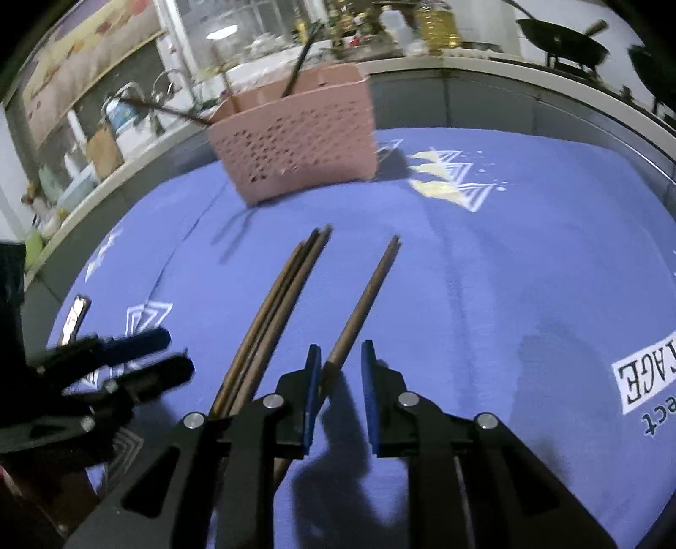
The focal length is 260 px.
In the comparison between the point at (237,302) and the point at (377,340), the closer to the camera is the point at (377,340).
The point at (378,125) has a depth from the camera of twenty-eight inches.
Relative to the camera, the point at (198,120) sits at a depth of seven inches.
